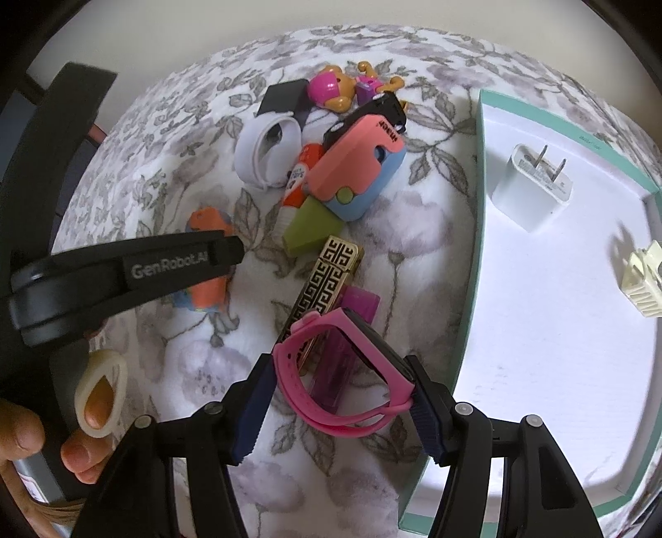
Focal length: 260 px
Q: Give me the range from the camera to the point at x=387, y=99. Measure in millimetres.
A: 142 millimeters.
Q: Which lies at a shorter distance from the camera: the point at x=311, y=440 or the point at x=235, y=178?
A: The point at x=311, y=440.
Q: From where the camera sits, does the point at x=190, y=160 lie nearer than the point at x=434, y=489? (Y/N)
A: N.
Q: Estimate how far from the lens the point at x=161, y=381 is. Measure in millimetres.
A: 170 millimeters.
Q: Estimate how far the point at x=235, y=178 lies from the point at x=187, y=402 in the physical scene. Measure in millimetres.
A: 190 millimeters.
Q: Tell me the distance from the viewpoint to the point at x=187, y=402. Measure in millimetres.
A: 160 millimeters.
Q: Based on this photo, what's the distance between the point at x=387, y=99 and the point at x=190, y=160 in millimetres?
A: 211 millimeters.
